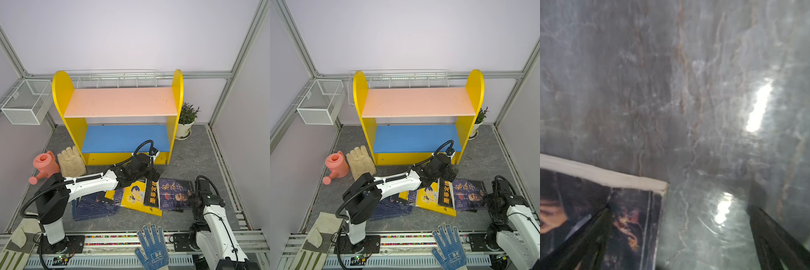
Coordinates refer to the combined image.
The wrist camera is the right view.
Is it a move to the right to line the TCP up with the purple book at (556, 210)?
Nope
